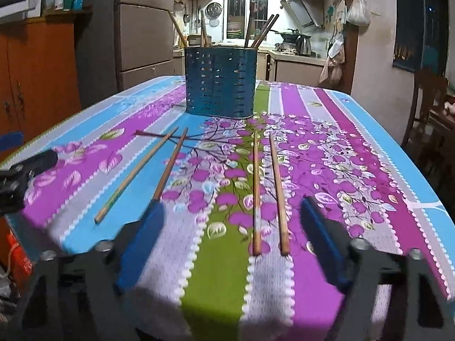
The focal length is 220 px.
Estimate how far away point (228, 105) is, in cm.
42.0
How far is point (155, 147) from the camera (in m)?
0.318
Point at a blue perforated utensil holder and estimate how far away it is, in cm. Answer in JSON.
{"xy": [220, 83], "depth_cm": 40.3}
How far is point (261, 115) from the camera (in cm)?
45.4
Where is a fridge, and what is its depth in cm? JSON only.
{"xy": [140, 4], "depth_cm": 87.7}
